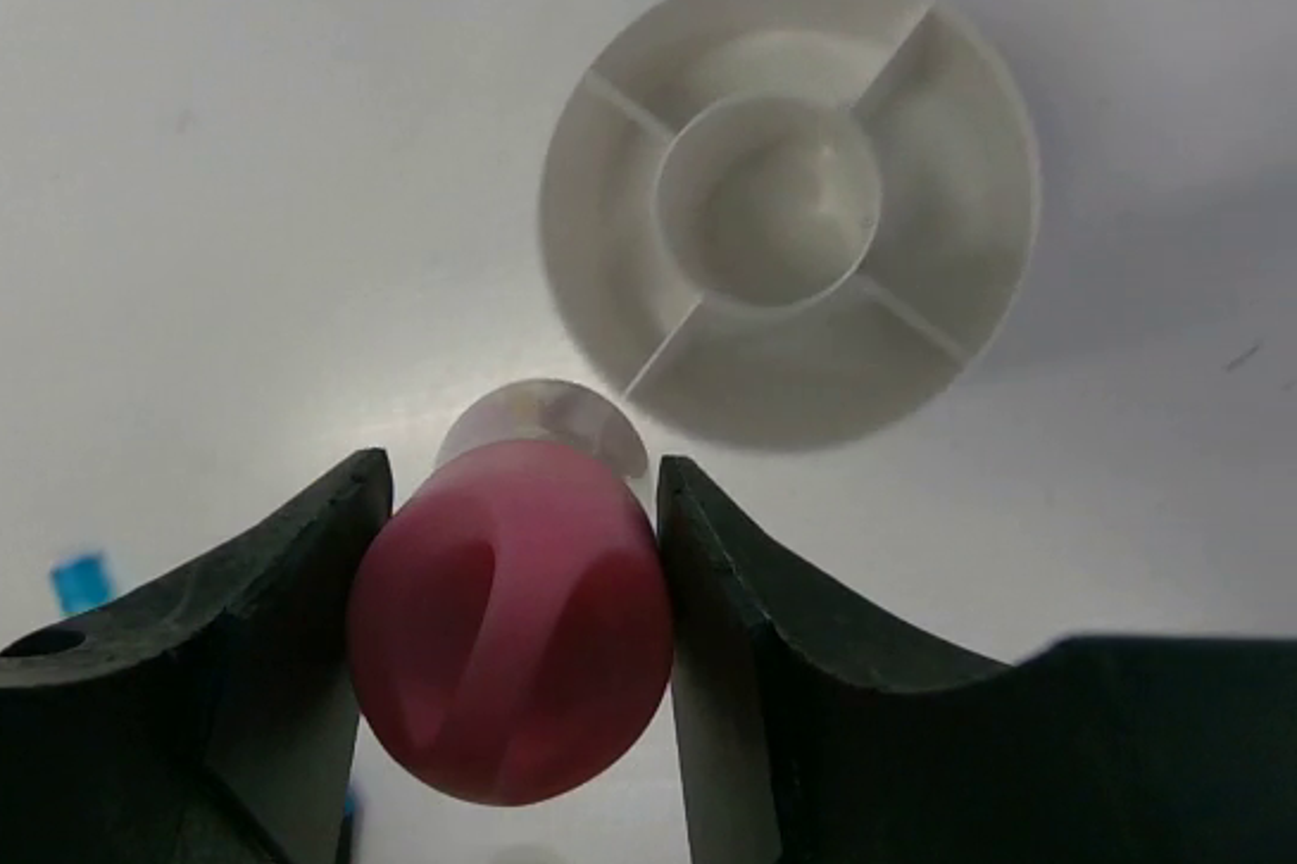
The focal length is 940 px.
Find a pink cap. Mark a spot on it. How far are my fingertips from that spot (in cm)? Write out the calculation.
Where the fingertips would meet: pixel (519, 477), depth ≈ 14.9 cm
Pink cap: pixel (512, 624), depth ≈ 10.6 cm
Forward = object depth - fingertip depth = 10.6 - 14.9 = -4.3 cm
Right of the fingertips ≈ 0.1 cm
Down from the fingertips ≈ 1.1 cm
Total distance = √(forward² + right² + down²) = √((-4.3)² + 0.1² + 1.1²) = 4.4 cm
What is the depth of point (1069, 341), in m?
0.341
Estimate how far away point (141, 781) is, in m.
0.062
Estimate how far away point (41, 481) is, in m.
0.488
